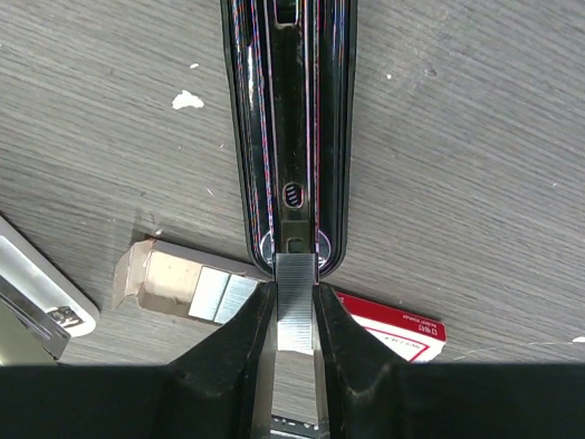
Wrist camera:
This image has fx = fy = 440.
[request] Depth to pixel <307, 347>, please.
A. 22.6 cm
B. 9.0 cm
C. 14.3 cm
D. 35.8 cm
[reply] C. 14.3 cm
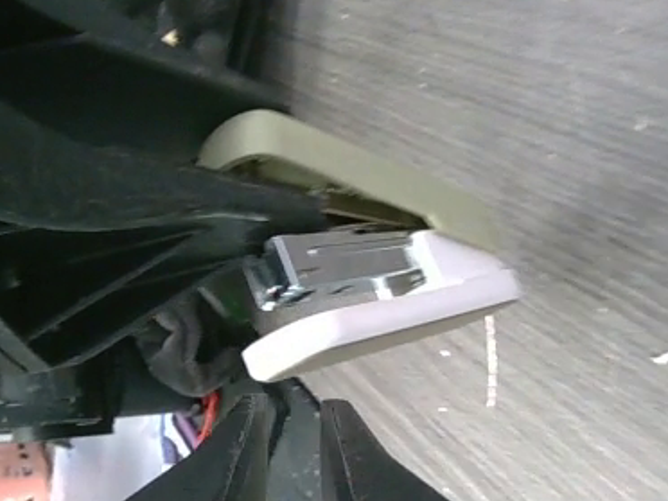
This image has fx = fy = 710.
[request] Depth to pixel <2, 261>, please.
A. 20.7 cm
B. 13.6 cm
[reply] B. 13.6 cm
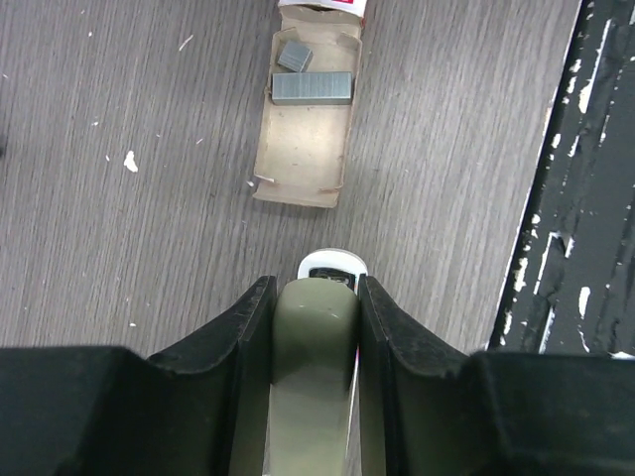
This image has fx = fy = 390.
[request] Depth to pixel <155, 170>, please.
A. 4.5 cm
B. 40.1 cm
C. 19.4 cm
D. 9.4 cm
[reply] C. 19.4 cm
